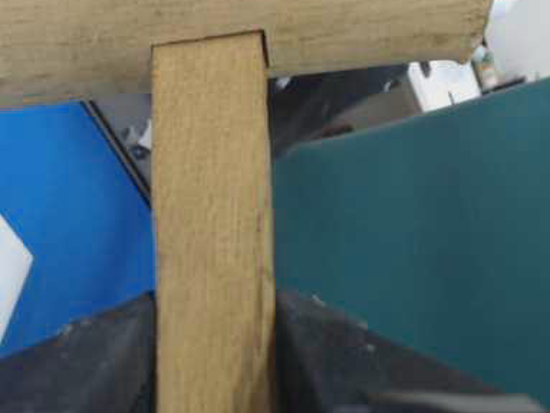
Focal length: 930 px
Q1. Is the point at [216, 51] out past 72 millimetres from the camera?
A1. Yep.

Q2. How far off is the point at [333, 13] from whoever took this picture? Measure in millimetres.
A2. About 154 millimetres.

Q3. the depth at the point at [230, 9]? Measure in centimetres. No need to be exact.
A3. About 15 centimetres.

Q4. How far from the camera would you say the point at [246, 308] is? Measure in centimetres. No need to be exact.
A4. About 14 centimetres.

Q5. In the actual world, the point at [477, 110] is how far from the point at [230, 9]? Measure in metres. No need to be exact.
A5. About 0.48 metres.

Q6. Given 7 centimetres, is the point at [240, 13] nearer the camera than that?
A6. Nope.

